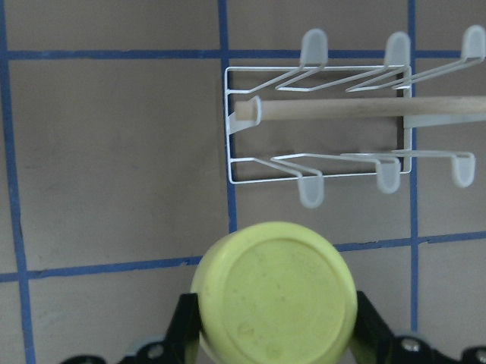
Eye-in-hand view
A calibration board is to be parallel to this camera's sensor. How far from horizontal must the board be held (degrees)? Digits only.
9
